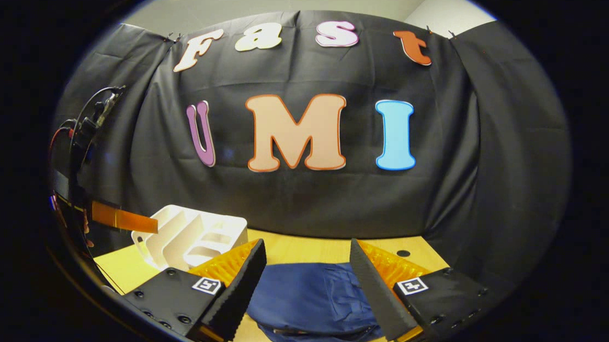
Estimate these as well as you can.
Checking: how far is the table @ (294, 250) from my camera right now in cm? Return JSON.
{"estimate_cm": 58.6}
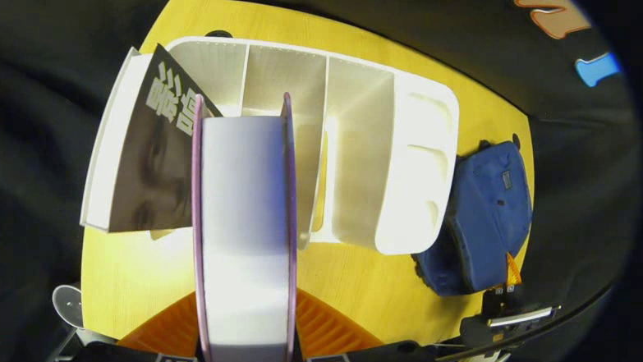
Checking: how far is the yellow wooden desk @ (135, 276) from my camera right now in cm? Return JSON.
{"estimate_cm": 30.1}
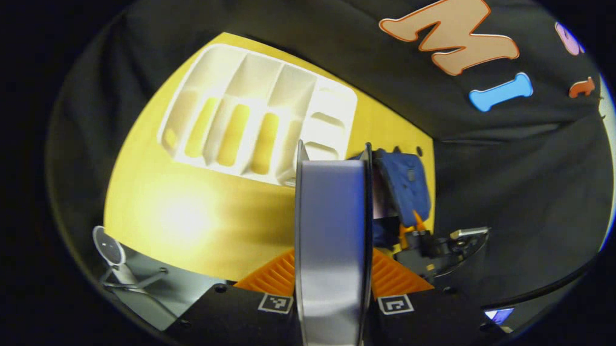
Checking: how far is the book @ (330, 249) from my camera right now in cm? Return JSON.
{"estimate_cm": 8.9}
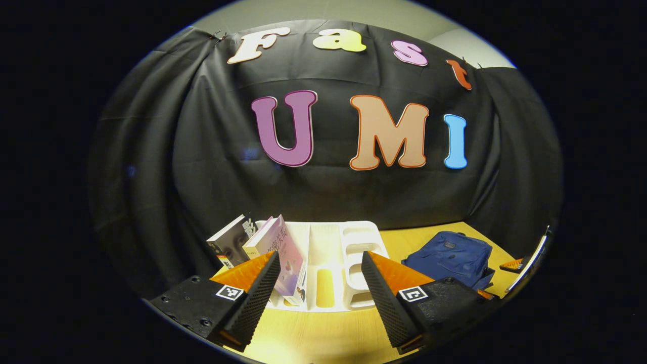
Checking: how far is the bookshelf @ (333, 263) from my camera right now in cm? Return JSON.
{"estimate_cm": 46.6}
